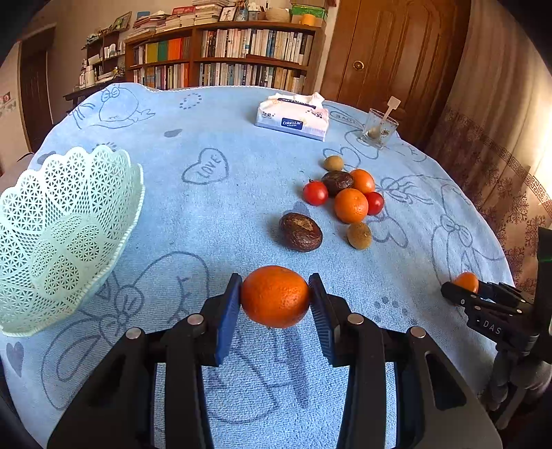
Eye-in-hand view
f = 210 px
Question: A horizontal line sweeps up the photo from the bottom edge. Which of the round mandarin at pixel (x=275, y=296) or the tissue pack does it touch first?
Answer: The round mandarin.

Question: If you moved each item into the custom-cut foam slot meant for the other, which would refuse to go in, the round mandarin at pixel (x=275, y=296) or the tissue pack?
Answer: The tissue pack.

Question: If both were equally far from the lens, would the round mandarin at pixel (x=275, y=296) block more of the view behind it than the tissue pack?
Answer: No.

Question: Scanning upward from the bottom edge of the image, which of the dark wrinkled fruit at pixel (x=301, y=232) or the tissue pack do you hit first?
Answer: The dark wrinkled fruit.

